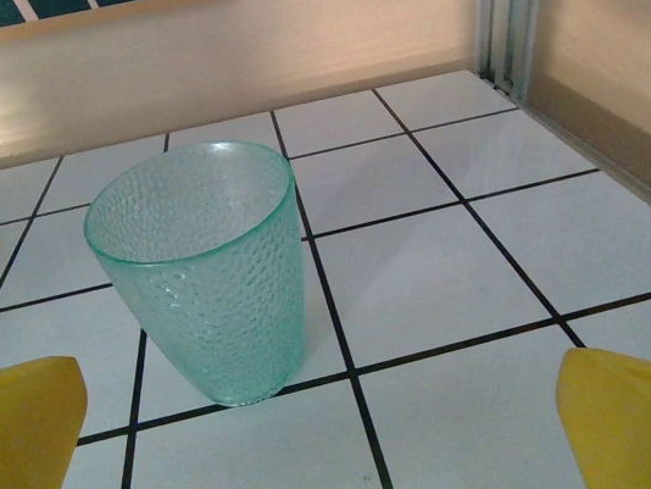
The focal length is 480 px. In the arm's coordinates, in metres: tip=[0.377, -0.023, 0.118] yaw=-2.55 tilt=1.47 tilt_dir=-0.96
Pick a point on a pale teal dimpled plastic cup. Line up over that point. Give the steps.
Pale teal dimpled plastic cup: pixel (202, 270)
Spot straight below the gripper: below the picture
Error right in the picture ≈ -0.036 m
Error up in the picture ≈ 0.054 m
Picture right, in the arm's axes = (cos(yaw), sin(yaw)) = (cos(-2.55), sin(-2.55)) = (-0.830, -0.558)
Picture up, in the arm's axes = (-sin(yaw), cos(yaw)) = (0.558, -0.830)
Move = error right * picture right + error up * picture up = -0.036 * (-0.830, -0.558) + 0.054 * (0.558, -0.830) = (0.060, -0.025) m
New position = tip + move = (0.377, -0.023) + (0.060, -0.025) = (0.437, -0.048) m
Length of the move = sqrt(0.060^2 + (-0.025)^2) = 0.065 m
Lined up to begin with (within 0.02 m)? 0.065 >= 0.02, so no
